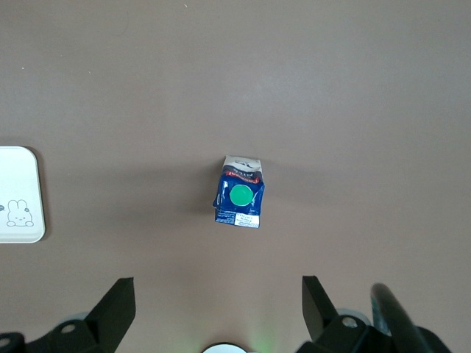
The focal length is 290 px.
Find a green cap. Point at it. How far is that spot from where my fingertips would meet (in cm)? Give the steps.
Where the fingertips would meet: pixel (218, 281), depth ≈ 16.4 cm
Green cap: pixel (241, 195), depth ≈ 42.8 cm
Forward = object depth - fingertip depth = 42.8 - 16.4 = 26.4 cm
Right of the fingertips ≈ 1.7 cm
Down from the fingertips ≈ -3.3 cm
Total distance = sqrt(forward^2 + right^2 + down^2) = sqrt(26.4^2 + 1.7^2 + (-3.3)^2) = 26.7 cm
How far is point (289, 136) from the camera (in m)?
0.617
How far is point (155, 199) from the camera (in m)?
0.640
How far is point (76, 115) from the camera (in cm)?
60.3
